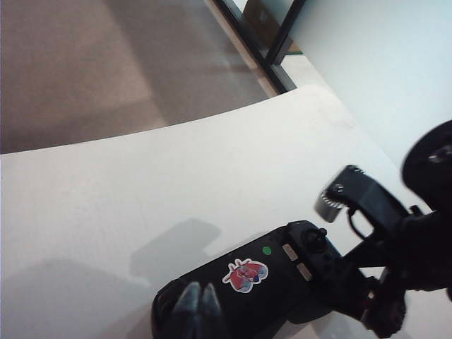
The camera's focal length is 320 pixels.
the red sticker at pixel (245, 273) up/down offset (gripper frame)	down: 17.6 cm
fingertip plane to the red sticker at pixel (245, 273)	17.5 cm
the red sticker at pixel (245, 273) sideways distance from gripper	right: 2.1 cm
